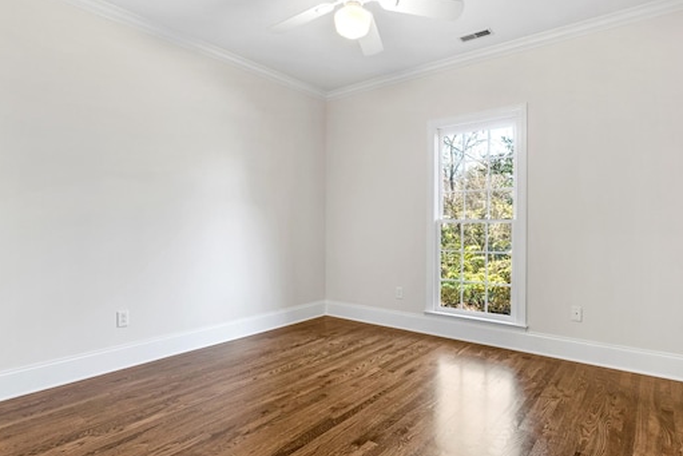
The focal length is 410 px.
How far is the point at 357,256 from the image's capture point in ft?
16.4

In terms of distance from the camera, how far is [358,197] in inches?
196

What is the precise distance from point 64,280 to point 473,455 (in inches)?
116

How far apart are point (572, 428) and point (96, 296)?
3.38m

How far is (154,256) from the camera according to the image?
11.7 feet

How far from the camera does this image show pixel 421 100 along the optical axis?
4.42 metres

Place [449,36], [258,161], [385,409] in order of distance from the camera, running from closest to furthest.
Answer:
[385,409], [449,36], [258,161]

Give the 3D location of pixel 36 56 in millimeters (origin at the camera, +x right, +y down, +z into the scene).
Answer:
(-2131, -1199, 2914)

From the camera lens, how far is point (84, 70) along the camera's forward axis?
10.3 ft

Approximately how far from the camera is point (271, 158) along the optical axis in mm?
4616

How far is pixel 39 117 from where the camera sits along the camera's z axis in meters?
2.92

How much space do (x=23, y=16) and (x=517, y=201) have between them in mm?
4123

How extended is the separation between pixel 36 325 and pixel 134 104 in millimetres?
1827

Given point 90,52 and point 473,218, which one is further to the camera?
point 473,218

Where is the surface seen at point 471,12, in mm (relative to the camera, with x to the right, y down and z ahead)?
(1046, -1732, 3258)

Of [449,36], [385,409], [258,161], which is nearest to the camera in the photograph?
[385,409]

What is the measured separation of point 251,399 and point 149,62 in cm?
288

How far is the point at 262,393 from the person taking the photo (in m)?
2.81

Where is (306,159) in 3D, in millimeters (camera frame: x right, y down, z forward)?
(-424, -842, 5056)

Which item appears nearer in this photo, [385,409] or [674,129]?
[385,409]

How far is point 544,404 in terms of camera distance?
8.54 feet

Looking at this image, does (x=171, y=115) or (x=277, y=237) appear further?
(x=277, y=237)

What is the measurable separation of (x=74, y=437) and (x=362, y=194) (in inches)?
139
